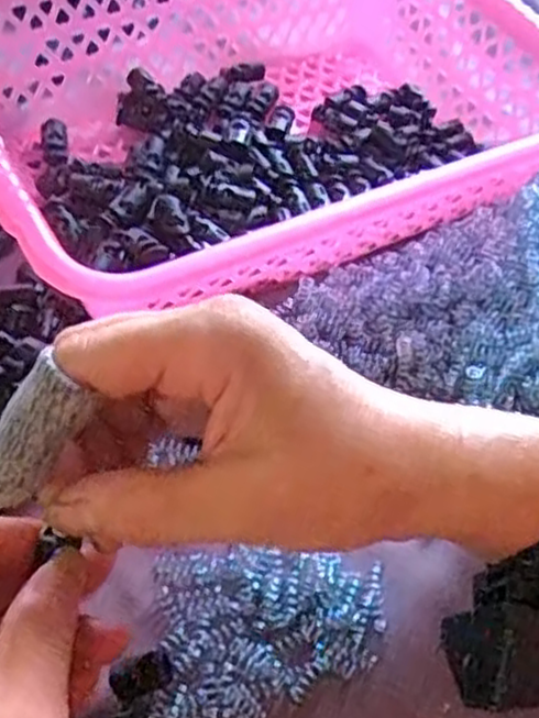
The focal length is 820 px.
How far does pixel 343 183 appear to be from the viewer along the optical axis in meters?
0.447

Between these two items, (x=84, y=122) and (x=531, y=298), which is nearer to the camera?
(x=531, y=298)

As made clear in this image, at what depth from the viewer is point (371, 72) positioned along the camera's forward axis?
1.744 ft

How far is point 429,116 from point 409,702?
344mm

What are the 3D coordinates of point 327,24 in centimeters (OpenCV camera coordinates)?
(3.7, -21.7, 53.0)

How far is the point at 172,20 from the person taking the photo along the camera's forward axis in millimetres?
470

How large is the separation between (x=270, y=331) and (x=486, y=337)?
17.9cm

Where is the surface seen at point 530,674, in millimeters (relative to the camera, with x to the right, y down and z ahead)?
(84, 102, 268)

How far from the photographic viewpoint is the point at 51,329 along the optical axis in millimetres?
359

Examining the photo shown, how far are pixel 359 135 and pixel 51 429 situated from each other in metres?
0.311

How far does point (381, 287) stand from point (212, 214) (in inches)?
3.56

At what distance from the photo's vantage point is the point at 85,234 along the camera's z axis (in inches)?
15.37

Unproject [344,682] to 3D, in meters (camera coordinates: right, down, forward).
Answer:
(0.026, 0.114, 0.293)

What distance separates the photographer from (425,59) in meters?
0.510

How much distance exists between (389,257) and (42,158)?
0.625ft

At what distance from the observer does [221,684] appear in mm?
287

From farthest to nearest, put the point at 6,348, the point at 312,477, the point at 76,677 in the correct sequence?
the point at 6,348, the point at 76,677, the point at 312,477

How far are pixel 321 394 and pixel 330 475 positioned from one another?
0.023 m

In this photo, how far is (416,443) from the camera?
244 mm

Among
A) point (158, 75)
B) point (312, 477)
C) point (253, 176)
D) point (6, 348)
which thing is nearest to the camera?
point (312, 477)

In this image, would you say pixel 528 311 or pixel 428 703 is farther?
pixel 528 311

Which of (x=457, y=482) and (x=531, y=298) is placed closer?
(x=457, y=482)

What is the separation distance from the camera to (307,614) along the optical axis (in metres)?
0.304
